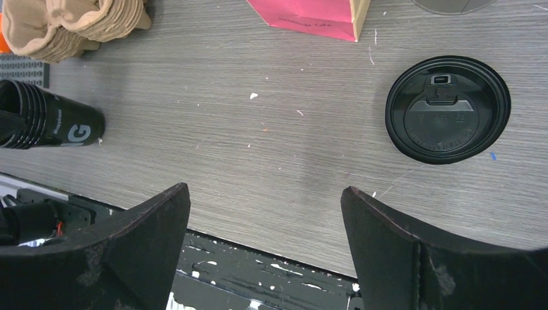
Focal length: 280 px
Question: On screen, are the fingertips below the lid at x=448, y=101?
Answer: yes

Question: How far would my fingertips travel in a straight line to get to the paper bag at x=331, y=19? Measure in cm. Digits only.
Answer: 19.6

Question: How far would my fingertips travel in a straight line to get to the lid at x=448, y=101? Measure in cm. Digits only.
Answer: 19.9

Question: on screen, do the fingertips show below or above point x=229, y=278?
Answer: above

